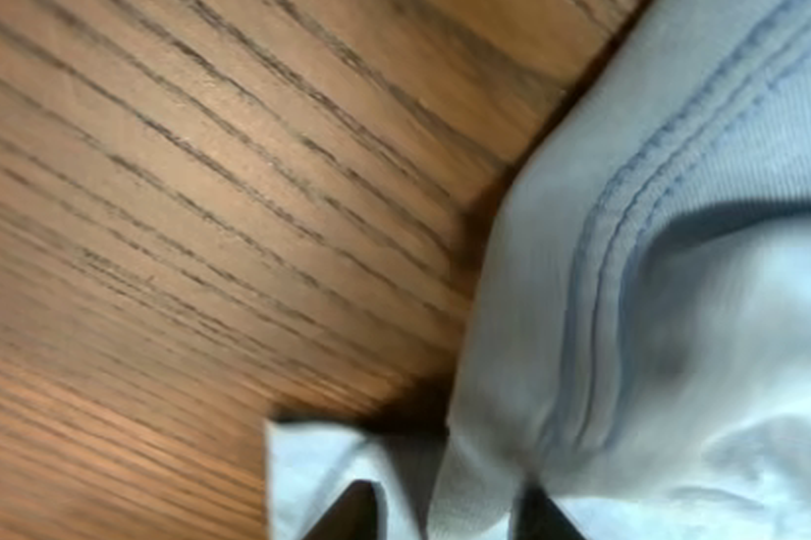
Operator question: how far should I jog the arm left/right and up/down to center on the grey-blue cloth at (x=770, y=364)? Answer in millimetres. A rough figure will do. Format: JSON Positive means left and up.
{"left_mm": -60, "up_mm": 8}
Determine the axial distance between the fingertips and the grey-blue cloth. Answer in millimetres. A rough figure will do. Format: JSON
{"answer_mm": 29}
